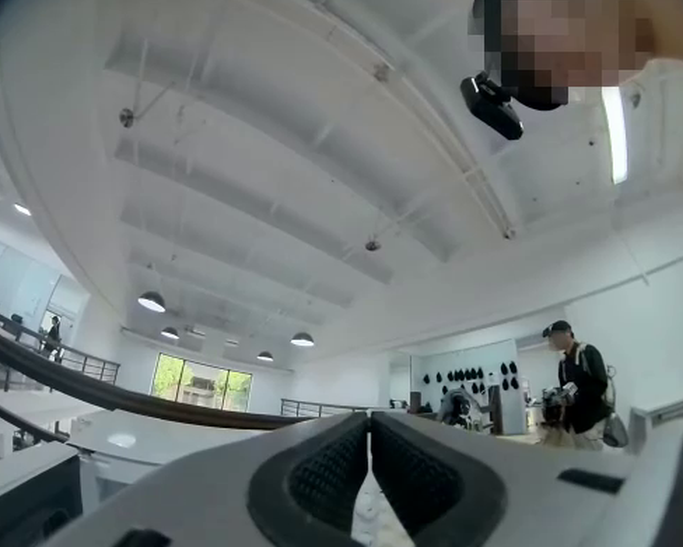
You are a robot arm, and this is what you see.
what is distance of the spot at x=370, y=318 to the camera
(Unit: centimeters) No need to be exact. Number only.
464

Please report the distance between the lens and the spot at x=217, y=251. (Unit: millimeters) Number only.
4158

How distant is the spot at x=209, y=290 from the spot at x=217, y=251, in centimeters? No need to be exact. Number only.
137

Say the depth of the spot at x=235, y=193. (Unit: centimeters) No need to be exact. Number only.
311

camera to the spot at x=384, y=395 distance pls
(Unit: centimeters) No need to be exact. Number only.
408

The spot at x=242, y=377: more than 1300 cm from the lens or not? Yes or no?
No

